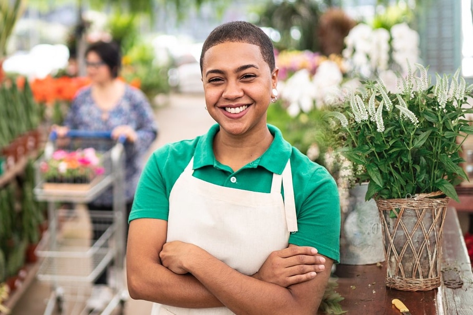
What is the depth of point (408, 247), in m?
1.52
